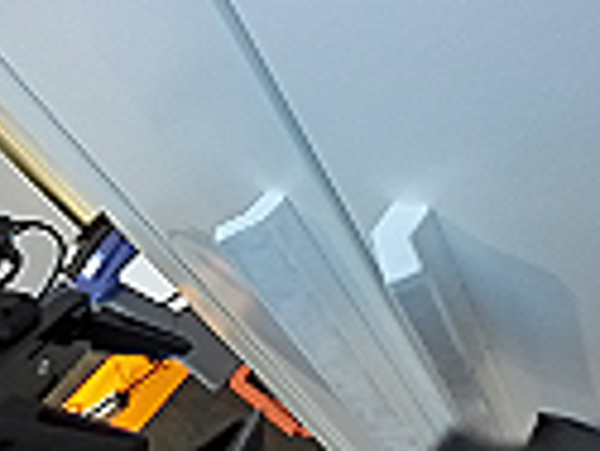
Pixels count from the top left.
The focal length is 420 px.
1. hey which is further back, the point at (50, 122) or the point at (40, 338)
the point at (50, 122)
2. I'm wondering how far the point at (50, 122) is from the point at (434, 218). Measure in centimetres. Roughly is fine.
32cm
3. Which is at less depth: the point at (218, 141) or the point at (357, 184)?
the point at (357, 184)
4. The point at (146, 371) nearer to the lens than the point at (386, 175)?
nope
